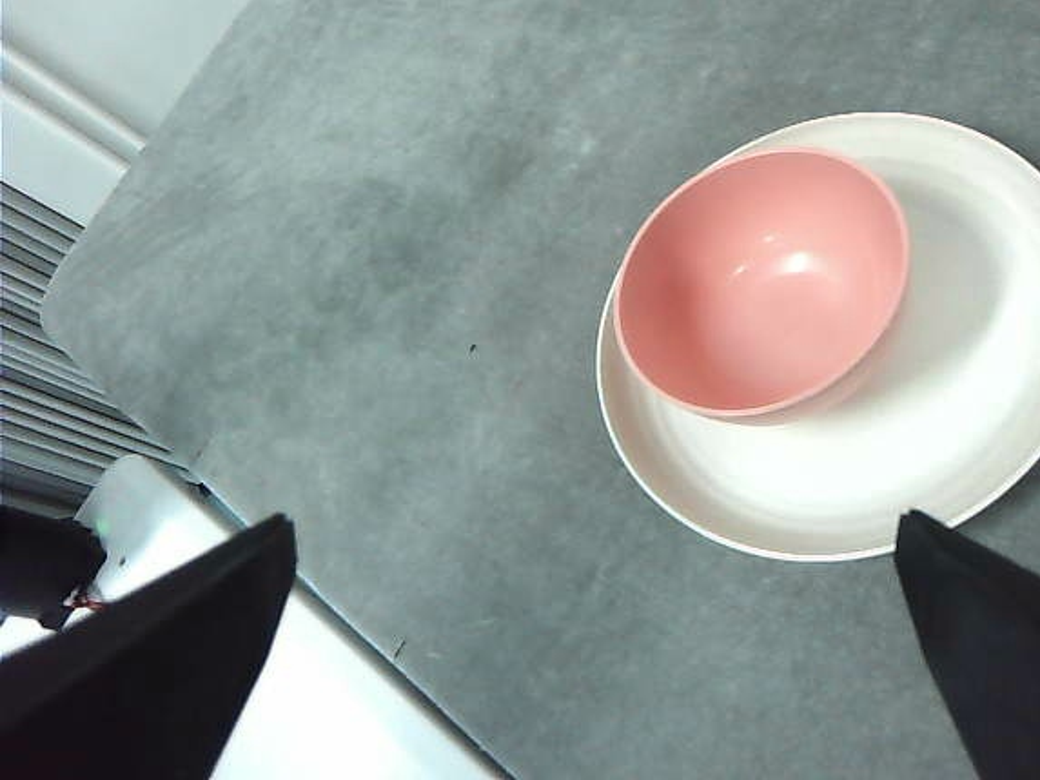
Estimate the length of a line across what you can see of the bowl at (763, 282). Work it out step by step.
Actual size ≈ 11.9 cm
Edge pixels: (656, 387), (870, 174)
Size in the image = √((870 - 656)² + (387 - 174)²) = 302 px
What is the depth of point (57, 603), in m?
0.494
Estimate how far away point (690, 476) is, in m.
0.357
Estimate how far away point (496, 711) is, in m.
0.362
